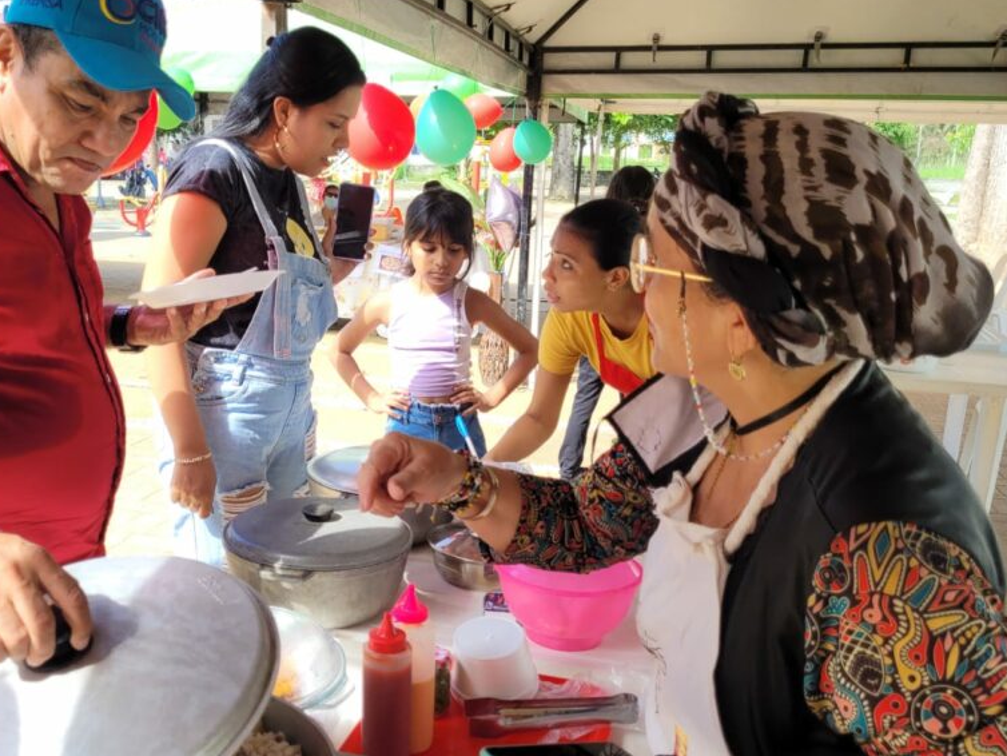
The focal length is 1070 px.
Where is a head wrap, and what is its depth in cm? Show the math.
Location: (819, 235)
Edges: (676, 140), (972, 337)
Apparent size = sqrt((972 - 676)^2 + (337 - 140)^2) = 356 px
Actual size ≈ 28.5 cm
Depth = focal length * actual size / apparent size = 1070 * 28.5 / 356 = 85.7 cm
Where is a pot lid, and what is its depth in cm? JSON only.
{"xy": [66, 725], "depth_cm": 74.1}
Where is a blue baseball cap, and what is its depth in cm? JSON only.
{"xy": [102, 20], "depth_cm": 111.3}
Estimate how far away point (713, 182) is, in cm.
89.8
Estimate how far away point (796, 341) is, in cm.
86.3
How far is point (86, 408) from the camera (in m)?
1.239
